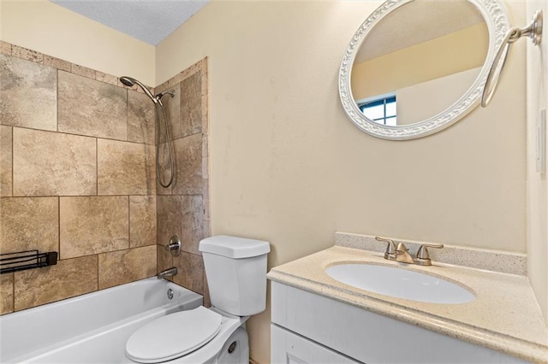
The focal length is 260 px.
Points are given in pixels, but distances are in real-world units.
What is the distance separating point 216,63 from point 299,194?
1174 mm

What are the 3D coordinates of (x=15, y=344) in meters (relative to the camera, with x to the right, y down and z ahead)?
(-1.54, 0.97, 1.57)

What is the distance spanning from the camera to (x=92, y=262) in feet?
6.58

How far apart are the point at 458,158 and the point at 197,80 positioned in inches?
70.3

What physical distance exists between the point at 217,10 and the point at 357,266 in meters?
1.91

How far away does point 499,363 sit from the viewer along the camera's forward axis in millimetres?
511

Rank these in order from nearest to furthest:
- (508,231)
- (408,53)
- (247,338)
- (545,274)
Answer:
(545,274) → (508,231) → (408,53) → (247,338)

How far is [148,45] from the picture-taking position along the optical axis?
2443mm

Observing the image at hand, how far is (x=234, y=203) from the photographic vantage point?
5.74ft

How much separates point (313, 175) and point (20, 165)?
6.19ft

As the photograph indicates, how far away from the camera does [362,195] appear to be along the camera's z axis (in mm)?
1183

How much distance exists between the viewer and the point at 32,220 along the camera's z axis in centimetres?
175

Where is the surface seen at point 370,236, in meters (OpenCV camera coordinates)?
(0.42, 0.24, 1.15)

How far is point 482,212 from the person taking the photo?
914 mm

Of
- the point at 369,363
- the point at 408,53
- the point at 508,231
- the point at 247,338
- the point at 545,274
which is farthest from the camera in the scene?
the point at 247,338

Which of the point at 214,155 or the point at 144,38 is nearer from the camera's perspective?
the point at 214,155

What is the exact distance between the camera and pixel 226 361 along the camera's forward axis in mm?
1452

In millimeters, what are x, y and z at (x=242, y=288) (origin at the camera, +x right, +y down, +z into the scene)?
(-168, 573, 1419)

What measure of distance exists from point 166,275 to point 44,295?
769mm

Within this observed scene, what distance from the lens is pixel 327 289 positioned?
29.9 inches

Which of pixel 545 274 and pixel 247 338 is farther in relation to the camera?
pixel 247 338

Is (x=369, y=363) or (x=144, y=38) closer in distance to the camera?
(x=369, y=363)

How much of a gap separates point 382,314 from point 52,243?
2162 millimetres
